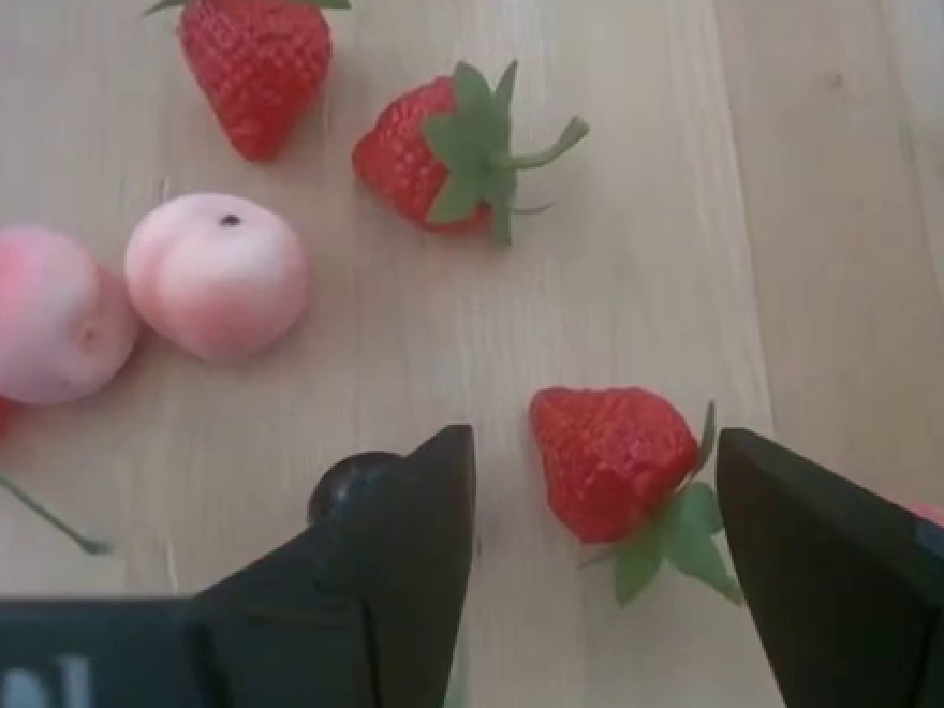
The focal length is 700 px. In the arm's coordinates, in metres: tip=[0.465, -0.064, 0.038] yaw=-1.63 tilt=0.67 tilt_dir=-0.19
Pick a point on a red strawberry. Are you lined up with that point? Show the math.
Red strawberry: pixel (616, 460)
Going straight down, the gripper lands at: (562, 487)
Gap right in the picture ~ 0.009 m
Gap up in the picture ~ 0.005 m
Picture right, in the arm's axes = (cos(yaw), sin(yaw)) = (cos(-1.63), sin(-1.63)) = (-0.059, -0.998)
Picture up, in the arm's axes = (-sin(yaw), cos(yaw)) = (0.998, -0.059)
Move = gap right * picture right + gap up * picture up = 0.009 * (-0.059, -0.998) + 0.005 * (0.998, -0.059) = (0.004, -0.009) m
Goal = tip + move = (0.465, -0.064) + (0.004, -0.009) = (0.469, -0.073) m
Distance to move = sqrt(0.004**2 + (-0.009)**2) = 0.010 m
Lined up (within 0.02 m)? 0.010 < 0.02, so yes
